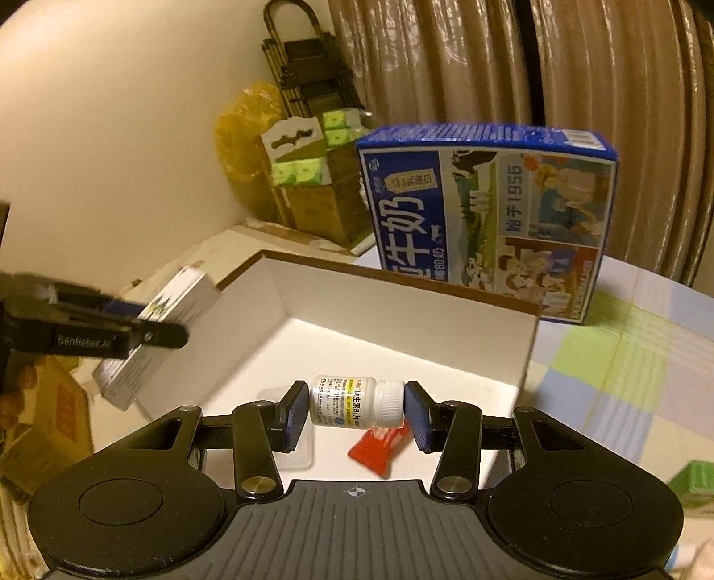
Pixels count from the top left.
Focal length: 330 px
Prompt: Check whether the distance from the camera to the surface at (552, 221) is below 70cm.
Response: Yes

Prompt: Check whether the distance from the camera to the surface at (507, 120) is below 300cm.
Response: Yes

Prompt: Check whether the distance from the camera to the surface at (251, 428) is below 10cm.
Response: Yes

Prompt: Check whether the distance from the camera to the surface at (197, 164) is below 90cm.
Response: No

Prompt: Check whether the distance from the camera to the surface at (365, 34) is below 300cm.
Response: Yes

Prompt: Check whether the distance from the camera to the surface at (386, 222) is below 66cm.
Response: Yes

